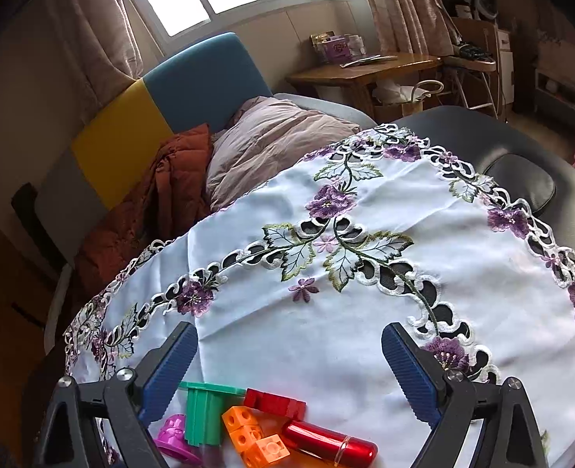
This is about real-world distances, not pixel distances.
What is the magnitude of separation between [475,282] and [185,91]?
907 mm

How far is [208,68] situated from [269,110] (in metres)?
0.382

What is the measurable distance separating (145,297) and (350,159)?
1.247 feet

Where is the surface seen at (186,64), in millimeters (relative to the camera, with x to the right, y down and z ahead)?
(-351, -605, 637)

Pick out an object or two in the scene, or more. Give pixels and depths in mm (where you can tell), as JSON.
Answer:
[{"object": "tablecloth", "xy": [369, 334], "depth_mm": 179}, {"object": "dark table", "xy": [526, 146]}]

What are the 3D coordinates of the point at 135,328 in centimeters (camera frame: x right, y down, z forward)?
(-22.0, 13.0, 27.7)

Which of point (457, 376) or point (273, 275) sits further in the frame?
point (273, 275)

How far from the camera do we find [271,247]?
287 millimetres

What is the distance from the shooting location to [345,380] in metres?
0.160

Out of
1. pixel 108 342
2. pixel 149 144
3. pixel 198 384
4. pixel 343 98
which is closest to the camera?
pixel 198 384

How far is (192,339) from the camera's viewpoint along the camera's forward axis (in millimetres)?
103

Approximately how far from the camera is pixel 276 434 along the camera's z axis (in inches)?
5.23

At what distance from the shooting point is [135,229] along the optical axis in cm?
54.3

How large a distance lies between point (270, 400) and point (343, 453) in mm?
65

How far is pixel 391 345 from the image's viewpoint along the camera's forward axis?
95 mm

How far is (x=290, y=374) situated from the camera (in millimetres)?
179

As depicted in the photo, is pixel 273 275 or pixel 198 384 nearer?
pixel 198 384

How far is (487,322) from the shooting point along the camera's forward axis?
0.450ft
